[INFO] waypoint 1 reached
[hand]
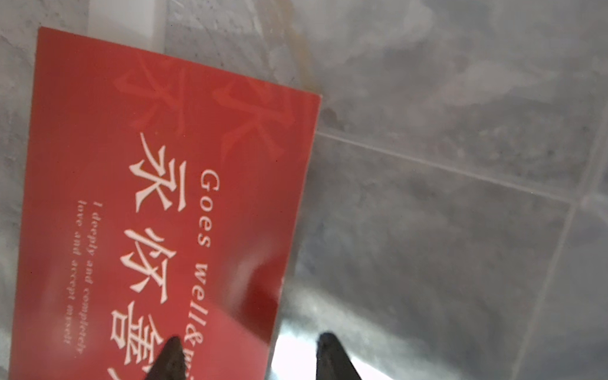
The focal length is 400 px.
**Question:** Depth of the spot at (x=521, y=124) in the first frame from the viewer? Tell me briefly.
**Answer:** 3.7 inches from the camera.

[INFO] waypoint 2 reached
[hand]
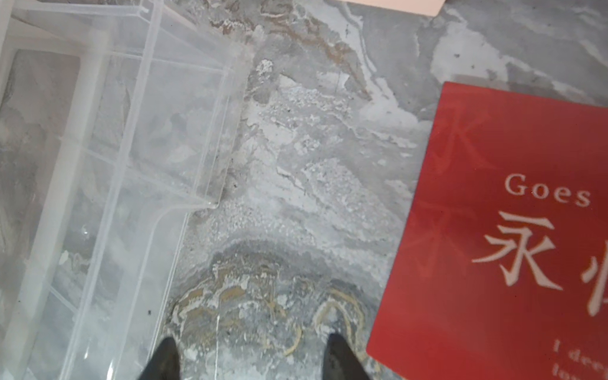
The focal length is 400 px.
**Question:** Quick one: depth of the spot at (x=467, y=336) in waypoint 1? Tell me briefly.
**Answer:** The camera is 4.3 inches from the spot at (x=467, y=336) in waypoint 1.

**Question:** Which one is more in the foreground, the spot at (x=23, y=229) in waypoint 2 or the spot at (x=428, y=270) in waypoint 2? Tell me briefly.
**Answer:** Should be the spot at (x=428, y=270) in waypoint 2.

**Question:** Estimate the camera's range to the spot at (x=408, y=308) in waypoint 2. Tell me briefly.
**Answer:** Looks like 5.8 inches.

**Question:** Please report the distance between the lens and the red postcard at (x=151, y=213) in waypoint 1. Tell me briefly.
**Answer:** Somewhere near 4.6 inches.

